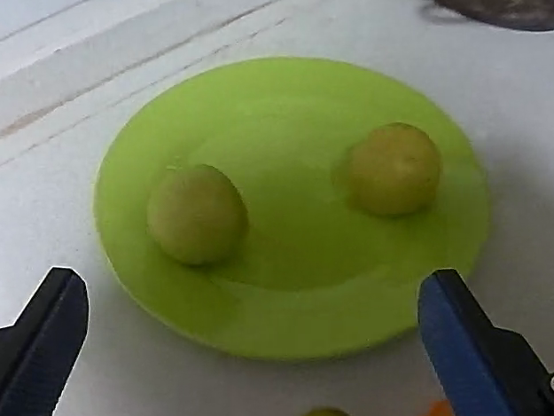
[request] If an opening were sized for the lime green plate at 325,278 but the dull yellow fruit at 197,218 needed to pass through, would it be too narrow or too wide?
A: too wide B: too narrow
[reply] A
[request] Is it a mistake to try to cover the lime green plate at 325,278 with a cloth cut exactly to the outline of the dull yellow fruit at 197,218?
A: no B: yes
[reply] B
